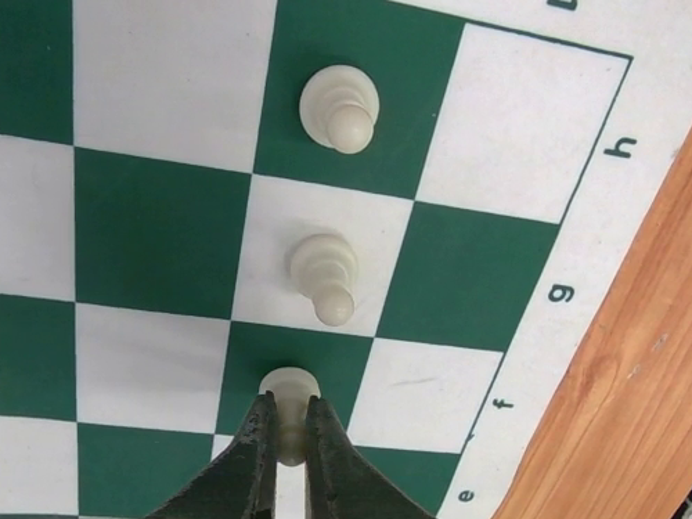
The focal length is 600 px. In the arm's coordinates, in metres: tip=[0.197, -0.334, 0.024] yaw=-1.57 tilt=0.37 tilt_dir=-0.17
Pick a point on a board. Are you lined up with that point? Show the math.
Board: pixel (22, 183)
Where the gripper would land: (291, 380)
Gap right in the picture ≈ -0.057 m
Gap up in the picture ≈ 0.055 m
Picture right, in the arm's axes = (cos(yaw), sin(yaw)) = (cos(-1.57), sin(-1.57)) = (0.001, -1.000)
Picture up, in the arm's axes = (-sin(yaw), cos(yaw)) = (1.000, 0.001)
Move = gap right × picture right + gap up × picture up = -0.057 × (0.001, -1.000) + 0.055 × (1.000, 0.001) = (0.055, 0.057) m
New position = tip + move = (0.197, -0.334) + (0.055, 0.057) = (0.252, -0.277) m
Distance to move = √(0.055² + 0.057²) = 0.079 m
Lined up (within 0.02 m)? 0.079 ≥ 0.02, so no
